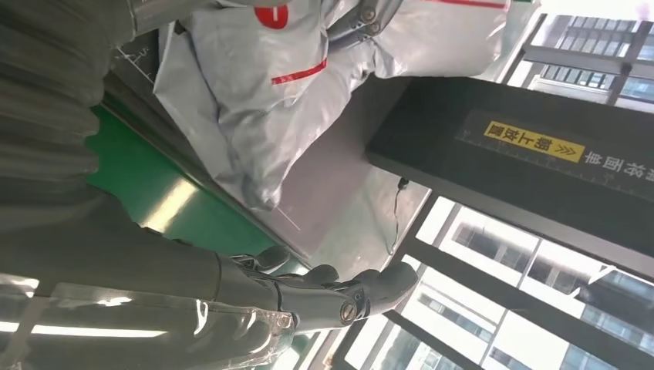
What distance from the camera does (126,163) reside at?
22.7 cm

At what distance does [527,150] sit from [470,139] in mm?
54

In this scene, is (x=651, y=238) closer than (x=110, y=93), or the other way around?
(x=110, y=93)

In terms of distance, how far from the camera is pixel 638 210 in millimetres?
268

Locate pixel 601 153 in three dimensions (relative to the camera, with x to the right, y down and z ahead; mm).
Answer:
(249, -32, 296)

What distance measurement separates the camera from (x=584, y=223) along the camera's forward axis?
0.912ft

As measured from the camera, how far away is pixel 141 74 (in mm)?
172

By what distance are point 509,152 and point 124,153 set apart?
334mm

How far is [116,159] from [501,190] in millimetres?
321

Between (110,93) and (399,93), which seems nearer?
(110,93)

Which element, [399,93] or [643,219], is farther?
[399,93]

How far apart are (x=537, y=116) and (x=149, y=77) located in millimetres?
347

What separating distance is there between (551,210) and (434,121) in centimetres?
14.7

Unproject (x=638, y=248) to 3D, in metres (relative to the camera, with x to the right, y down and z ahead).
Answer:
(0.246, 0.047, 0.258)

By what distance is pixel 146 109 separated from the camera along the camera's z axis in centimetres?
18.5

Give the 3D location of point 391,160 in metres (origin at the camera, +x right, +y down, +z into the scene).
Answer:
(0.073, -0.032, 0.373)

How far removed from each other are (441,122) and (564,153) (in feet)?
0.392

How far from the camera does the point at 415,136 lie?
37.2cm

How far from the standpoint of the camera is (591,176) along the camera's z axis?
0.955 feet

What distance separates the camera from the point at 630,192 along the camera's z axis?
0.275 metres

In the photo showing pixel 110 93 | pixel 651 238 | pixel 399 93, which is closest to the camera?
pixel 110 93

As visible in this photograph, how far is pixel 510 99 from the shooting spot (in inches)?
13.87

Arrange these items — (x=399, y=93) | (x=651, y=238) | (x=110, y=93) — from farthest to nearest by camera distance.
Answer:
1. (x=399, y=93)
2. (x=651, y=238)
3. (x=110, y=93)
